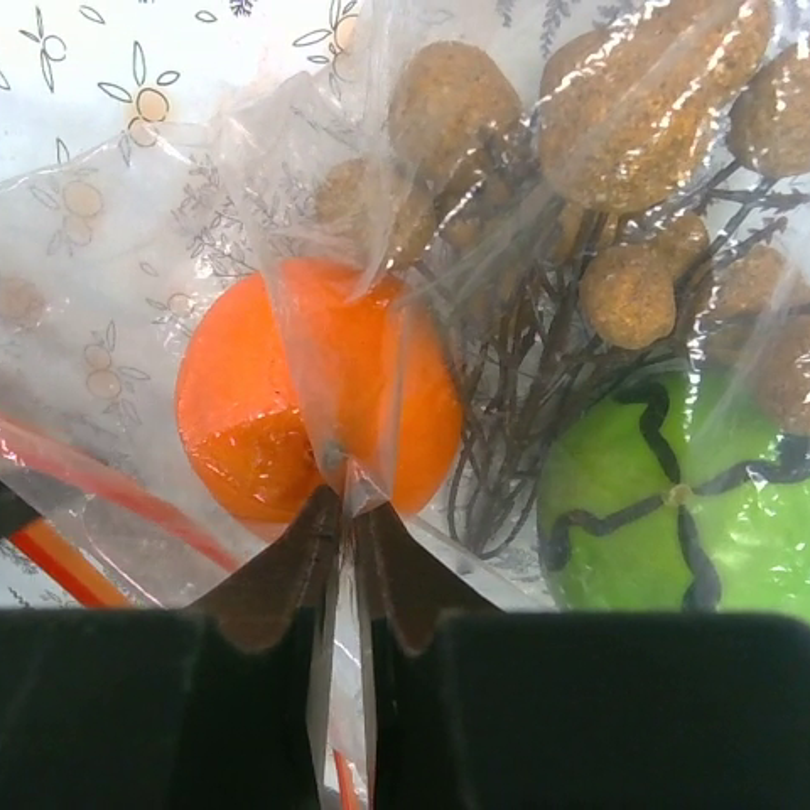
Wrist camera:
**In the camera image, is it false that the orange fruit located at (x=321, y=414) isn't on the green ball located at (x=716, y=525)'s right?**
No

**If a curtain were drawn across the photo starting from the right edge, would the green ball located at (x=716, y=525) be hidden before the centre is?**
Yes

